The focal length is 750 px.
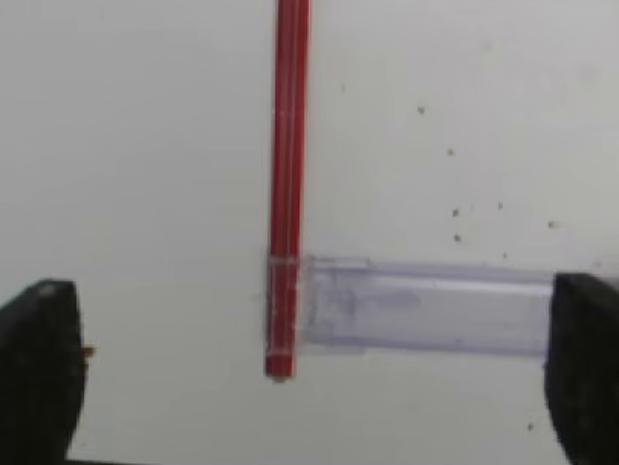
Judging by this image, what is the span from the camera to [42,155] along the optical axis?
0.267 metres

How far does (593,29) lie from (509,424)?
154 millimetres

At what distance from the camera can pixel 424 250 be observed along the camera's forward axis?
0.274 metres

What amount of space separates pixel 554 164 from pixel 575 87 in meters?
0.027

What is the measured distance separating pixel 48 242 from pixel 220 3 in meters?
0.111

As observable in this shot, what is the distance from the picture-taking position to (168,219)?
27.5 centimetres

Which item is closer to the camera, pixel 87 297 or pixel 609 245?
pixel 609 245

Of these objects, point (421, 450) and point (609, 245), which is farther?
point (421, 450)

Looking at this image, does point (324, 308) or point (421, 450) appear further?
point (421, 450)

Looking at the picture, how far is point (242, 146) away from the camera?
0.262 metres

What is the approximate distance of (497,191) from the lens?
264 mm

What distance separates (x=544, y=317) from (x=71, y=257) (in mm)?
177

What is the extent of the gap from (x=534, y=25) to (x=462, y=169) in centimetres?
5.4

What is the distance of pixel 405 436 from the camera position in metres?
0.307

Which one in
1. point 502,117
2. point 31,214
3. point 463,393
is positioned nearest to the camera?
point 502,117

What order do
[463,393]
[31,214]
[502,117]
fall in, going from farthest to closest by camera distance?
[463,393], [31,214], [502,117]

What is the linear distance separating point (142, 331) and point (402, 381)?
0.102 metres

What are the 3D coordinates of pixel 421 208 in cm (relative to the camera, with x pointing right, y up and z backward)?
(4.0, 0.9, -26.8)

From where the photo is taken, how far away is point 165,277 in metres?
0.284

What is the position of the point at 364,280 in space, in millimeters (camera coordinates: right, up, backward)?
(20, -18, -280)

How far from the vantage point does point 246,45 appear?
0.247 m

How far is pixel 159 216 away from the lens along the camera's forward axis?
0.274 meters

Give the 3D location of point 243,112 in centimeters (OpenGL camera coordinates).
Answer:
(-2.3, 4.2, -25.7)
